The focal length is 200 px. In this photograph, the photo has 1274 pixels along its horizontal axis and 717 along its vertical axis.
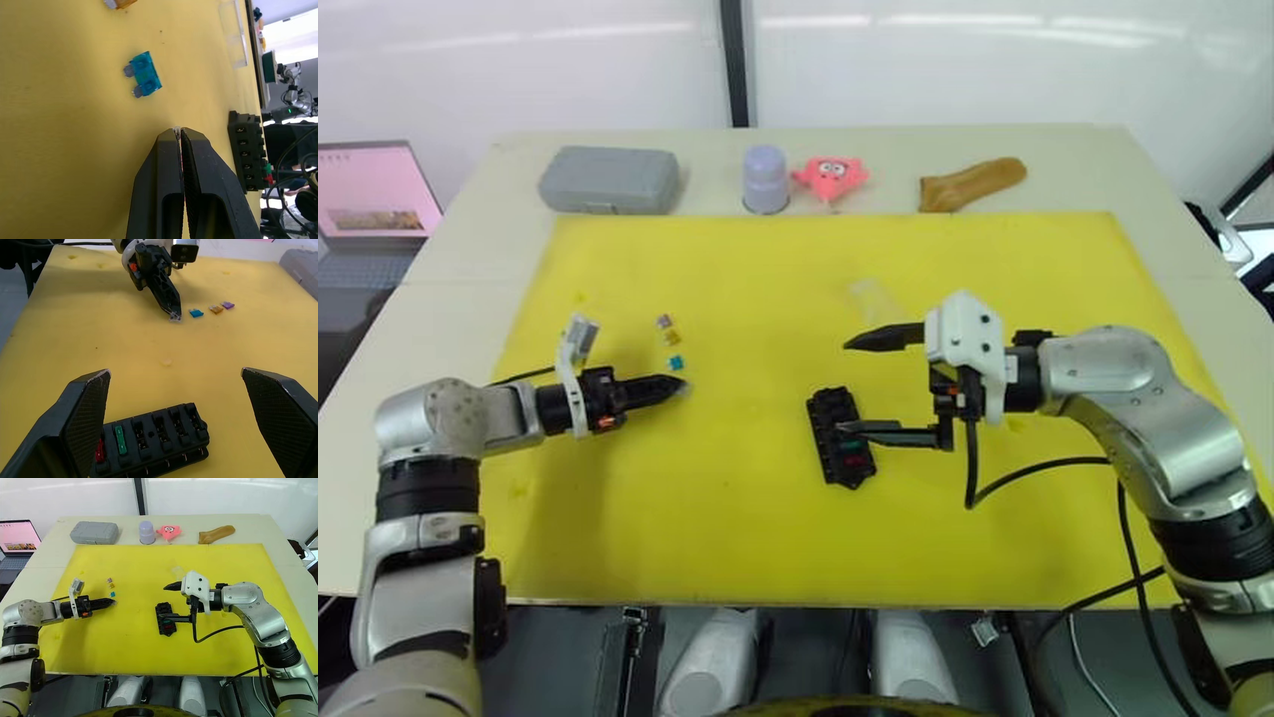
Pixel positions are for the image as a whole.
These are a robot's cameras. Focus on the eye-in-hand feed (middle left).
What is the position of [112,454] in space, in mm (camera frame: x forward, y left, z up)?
(141, 34, -68)

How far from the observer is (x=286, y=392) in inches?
2.72

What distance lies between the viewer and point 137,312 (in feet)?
0.94

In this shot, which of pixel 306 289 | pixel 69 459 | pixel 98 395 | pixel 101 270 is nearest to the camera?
pixel 69 459

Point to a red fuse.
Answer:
(99, 451)

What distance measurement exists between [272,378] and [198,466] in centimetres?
12.4

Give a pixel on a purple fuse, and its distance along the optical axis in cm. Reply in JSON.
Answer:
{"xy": [227, 305], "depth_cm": 32.4}

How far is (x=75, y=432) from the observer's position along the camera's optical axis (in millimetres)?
62

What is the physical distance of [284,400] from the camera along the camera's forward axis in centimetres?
7.0

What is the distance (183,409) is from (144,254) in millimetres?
202

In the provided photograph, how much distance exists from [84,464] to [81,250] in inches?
16.65

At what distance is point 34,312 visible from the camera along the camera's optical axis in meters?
0.26

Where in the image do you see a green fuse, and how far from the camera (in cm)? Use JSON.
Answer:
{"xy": [119, 446], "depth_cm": 14.1}

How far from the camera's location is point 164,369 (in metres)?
0.23

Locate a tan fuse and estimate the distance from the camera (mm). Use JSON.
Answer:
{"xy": [215, 309], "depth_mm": 313}

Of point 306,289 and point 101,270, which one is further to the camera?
point 306,289

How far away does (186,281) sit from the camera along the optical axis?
14.17 inches

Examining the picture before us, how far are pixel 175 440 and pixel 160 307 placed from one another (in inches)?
8.02

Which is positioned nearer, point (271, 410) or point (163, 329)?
point (271, 410)

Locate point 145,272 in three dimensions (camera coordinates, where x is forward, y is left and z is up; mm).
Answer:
(276, 20, 122)

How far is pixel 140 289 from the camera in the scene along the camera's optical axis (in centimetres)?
30.4
